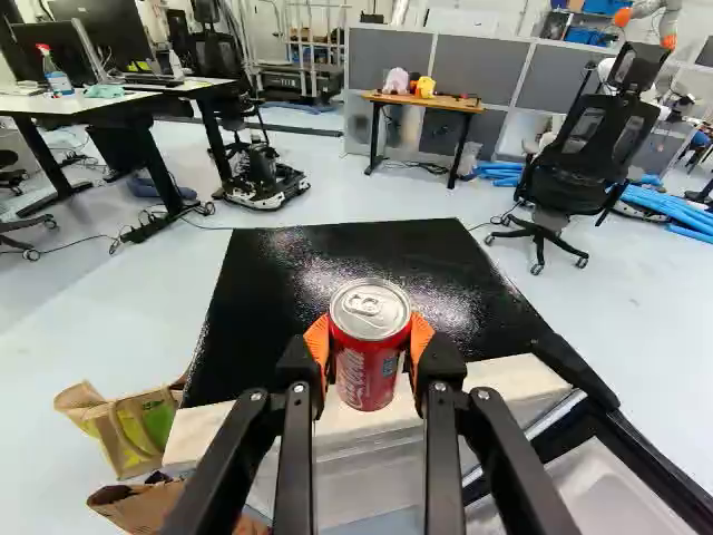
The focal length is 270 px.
[request] Depth estimate for the red drink can at pixel <364, 380>, please. Give it in m. Roughly is fine. Format: JSON
[reply] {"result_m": 0.2}
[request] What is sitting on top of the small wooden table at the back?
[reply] A pinkish object and a yellow object, both looking like soft toys, are on top of it.
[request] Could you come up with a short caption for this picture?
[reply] A robot gripper holds up a red Coca-Cola can in a busy lab workspace.
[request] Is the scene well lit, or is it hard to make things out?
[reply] It's brightly lit, and most things are easy to make out.
[request] I need to know if the surface at <524, 159> is closer than 1.4 metres to the camera. Format: JSON
[reply] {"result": false}
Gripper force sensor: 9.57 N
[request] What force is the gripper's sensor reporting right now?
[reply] 9.57 N
